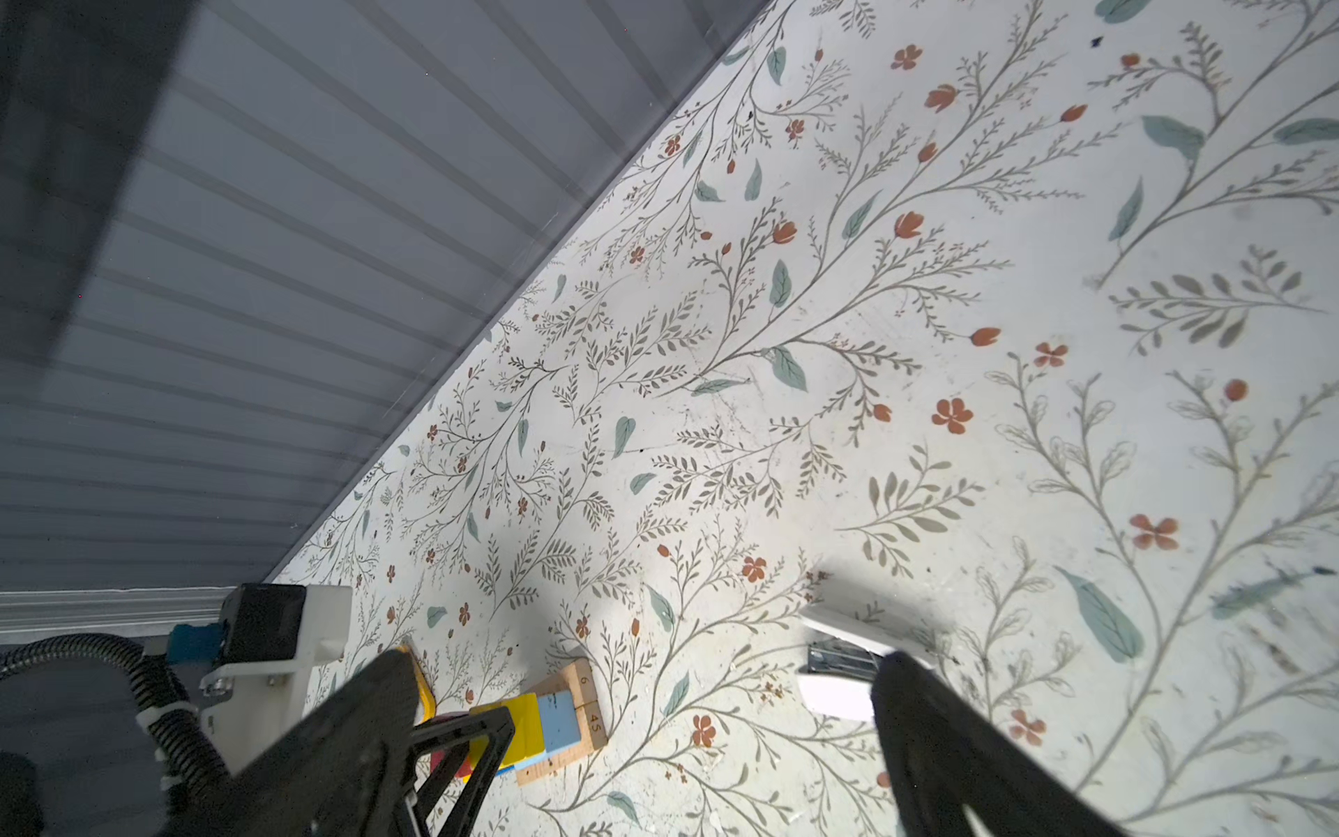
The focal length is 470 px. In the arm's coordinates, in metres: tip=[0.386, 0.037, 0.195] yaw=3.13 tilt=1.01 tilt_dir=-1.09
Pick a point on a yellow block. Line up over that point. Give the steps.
Yellow block: pixel (527, 742)
Going straight down, the gripper lands at: (849, 634)
Gap right in the image ≈ -0.179 m
Gap up in the image ≈ -0.057 m
Image right, in the arm's axes = (cos(yaw), sin(yaw)) = (cos(3.13), sin(3.13)) = (-1.000, 0.012)
Image up, in the arm's axes = (-sin(yaw), cos(yaw)) = (-0.012, -1.000)
Move = gap right × image right + gap up × image up = -0.179 × (-1.000, 0.012) + (-0.057) × (-0.012, -1.000) = (0.180, 0.055) m
Target = tip + move = (0.386, 0.037) + (0.180, 0.055) = (0.566, 0.092) m
Length of the move = √(0.180² + 0.055²) = 0.188 m
Lined up to begin with (within 0.02 m)? 0.188 ≥ 0.02, so no
